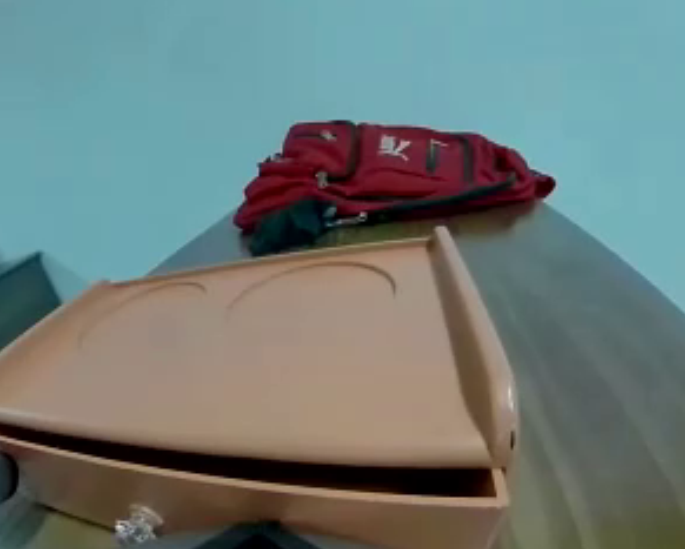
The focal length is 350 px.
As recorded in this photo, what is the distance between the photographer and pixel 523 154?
81.3cm

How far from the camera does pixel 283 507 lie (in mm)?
89

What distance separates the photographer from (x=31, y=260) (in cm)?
100.1

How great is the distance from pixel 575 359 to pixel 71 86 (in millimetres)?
1231

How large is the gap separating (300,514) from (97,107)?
113.5 cm

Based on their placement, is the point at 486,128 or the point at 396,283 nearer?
the point at 396,283

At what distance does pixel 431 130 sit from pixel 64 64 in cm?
98.1

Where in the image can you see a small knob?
(137,524)

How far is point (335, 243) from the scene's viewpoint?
1.517 ft

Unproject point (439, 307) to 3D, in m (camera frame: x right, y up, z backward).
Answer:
(0.037, -0.012, -0.139)

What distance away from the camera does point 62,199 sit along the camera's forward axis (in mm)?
951

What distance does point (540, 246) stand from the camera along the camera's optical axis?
38.2 cm

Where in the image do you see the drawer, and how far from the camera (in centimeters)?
(283, 512), 8.9 centimeters

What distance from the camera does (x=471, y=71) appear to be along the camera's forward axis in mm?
763

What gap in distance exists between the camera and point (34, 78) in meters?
0.797

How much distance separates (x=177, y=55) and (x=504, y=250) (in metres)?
0.860

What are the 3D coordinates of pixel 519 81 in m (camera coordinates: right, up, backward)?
(0.391, 0.428, -0.756)

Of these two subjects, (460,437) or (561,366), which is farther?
(561,366)

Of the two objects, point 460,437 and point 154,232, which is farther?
point 154,232
